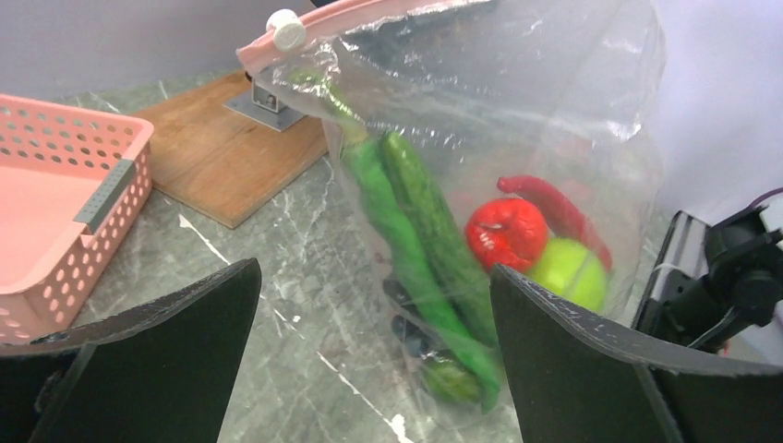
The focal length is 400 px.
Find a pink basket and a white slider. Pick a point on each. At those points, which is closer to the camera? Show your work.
Pink basket: pixel (74, 151), depth ≈ 39.9 cm
White slider: pixel (283, 23), depth ≈ 18.2 cm
Compare the depths: 18.2 < 39.9
Closer to the camera: white slider
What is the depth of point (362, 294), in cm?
40.1
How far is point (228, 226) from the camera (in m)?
0.419
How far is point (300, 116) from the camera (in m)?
0.585
